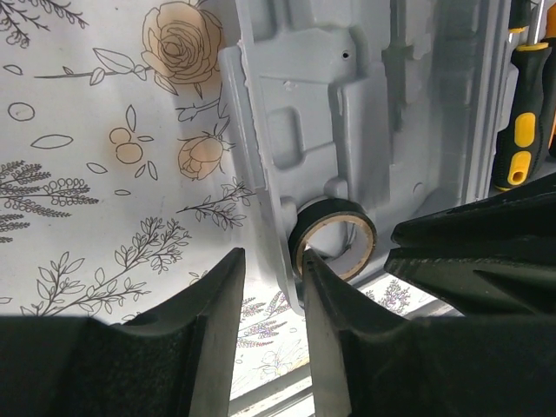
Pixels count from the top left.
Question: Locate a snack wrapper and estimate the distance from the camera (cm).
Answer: This photo doesn't show any snack wrapper.

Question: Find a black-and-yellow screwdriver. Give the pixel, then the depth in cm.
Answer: column 519, row 130, 19.1 cm

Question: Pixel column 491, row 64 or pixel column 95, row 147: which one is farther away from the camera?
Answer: pixel column 491, row 64

